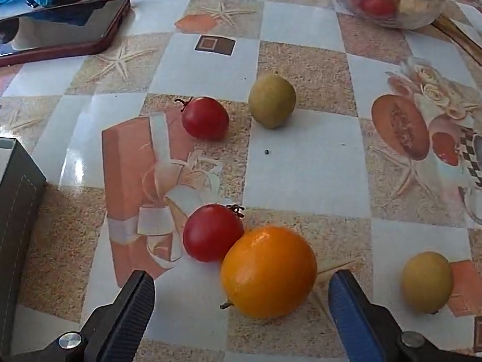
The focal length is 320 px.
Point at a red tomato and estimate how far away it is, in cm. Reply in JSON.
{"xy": [212, 232], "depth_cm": 12.3}
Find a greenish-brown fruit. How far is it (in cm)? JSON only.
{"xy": [272, 100], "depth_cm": 15.6}
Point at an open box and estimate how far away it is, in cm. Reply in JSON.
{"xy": [3, 235], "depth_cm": 11.1}
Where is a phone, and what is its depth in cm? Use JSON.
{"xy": [47, 34], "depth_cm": 20.6}
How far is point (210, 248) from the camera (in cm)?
12.4
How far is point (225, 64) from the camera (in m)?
0.195
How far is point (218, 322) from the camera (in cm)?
12.3
